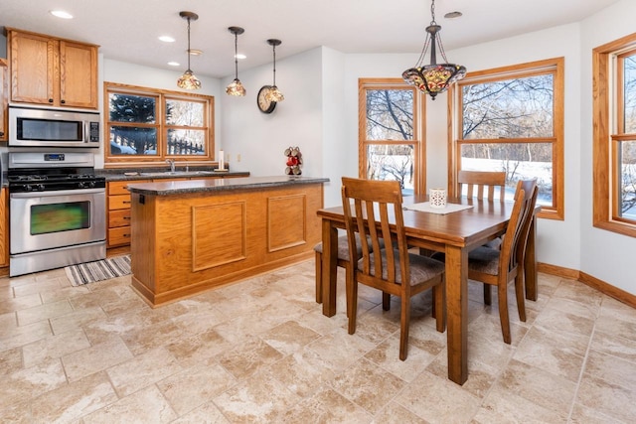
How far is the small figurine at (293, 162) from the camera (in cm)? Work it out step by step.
Edges: (292, 146), (294, 175)
True size ≈ 33.6 cm
Size in pixels = √((294 − 292)² + (175 − 146)²) = 29 px
Focal length ≈ 380 px
Distance = focal length × true size / size in pixels = 380 × 33.6 / 29 = 440.3 cm
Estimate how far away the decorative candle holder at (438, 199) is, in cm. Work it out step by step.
Edges: (437, 188), (437, 208)
True size ≈ 14.4 cm
Size in pixels = 208 − 188 = 20 px
Distance = focal length × true size / size in pixels = 380 × 14.4 / 20 = 273.6 cm
